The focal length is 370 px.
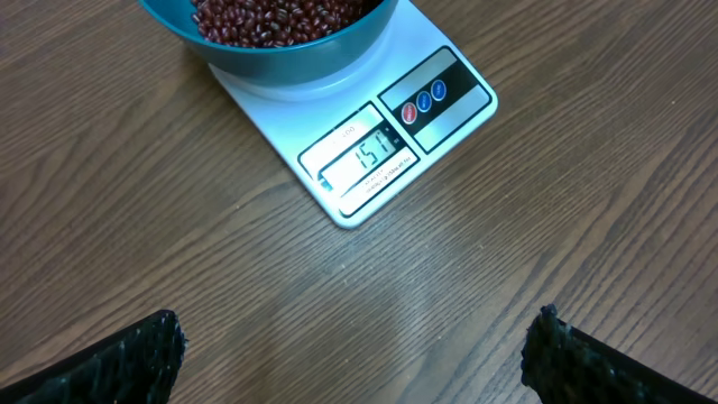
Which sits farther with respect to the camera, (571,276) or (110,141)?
(110,141)

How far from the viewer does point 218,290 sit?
0.25m

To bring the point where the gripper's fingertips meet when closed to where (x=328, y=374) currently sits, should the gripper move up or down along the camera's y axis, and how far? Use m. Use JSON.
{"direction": "down", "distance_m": 0.078}

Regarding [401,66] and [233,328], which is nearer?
[233,328]

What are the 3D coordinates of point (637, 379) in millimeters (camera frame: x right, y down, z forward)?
(48, 30, 62)

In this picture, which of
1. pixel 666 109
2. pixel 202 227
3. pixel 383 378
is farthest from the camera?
pixel 666 109

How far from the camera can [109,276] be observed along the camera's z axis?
0.25 m

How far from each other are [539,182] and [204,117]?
0.846 feet

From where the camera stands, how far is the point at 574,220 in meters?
0.26

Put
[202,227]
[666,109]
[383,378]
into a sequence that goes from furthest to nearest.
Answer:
[666,109], [202,227], [383,378]

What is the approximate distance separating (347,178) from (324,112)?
1.97 inches

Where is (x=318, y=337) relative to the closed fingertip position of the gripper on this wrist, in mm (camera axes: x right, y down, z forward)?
(-27, 55, 147)

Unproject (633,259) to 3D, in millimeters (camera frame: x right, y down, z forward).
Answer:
(193, 40, 255)

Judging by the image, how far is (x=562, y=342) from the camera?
83 millimetres

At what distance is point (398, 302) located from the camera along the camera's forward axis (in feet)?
0.81

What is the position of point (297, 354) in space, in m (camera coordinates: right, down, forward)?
(-0.041, 0.099, 0.240)

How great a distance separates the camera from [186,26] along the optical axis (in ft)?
0.77

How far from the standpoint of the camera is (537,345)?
0.09 m

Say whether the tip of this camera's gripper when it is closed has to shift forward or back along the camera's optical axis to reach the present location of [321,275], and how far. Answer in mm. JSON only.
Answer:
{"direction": "forward", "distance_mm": 157}

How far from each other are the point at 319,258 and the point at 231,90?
136mm

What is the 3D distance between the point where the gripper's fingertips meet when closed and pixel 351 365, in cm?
16.1

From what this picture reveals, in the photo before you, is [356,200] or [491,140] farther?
[491,140]

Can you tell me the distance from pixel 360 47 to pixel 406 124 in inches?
2.60

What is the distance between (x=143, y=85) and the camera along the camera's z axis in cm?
28.7

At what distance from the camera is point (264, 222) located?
261 millimetres

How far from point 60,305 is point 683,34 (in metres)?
0.52

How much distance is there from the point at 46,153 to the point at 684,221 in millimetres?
477
